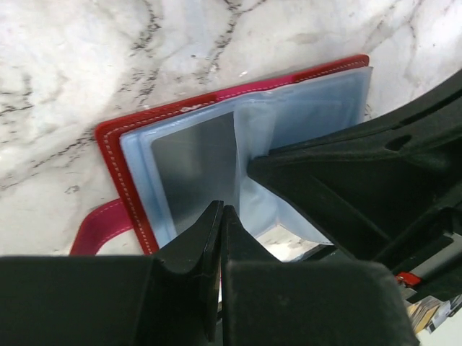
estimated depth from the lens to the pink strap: 14 centimetres.
